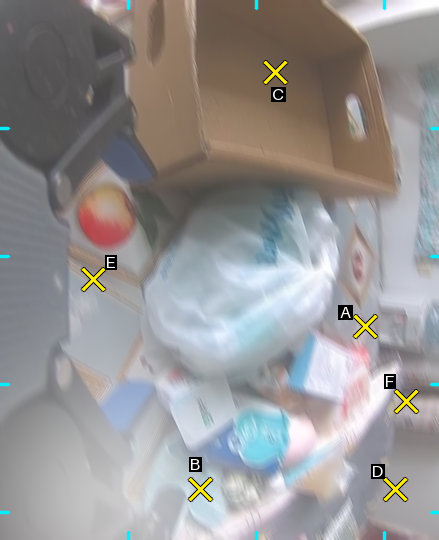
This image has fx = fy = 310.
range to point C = 0.39 metres
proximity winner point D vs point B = point B
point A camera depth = 0.56 metres
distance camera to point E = 0.25 metres
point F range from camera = 1.59 metres
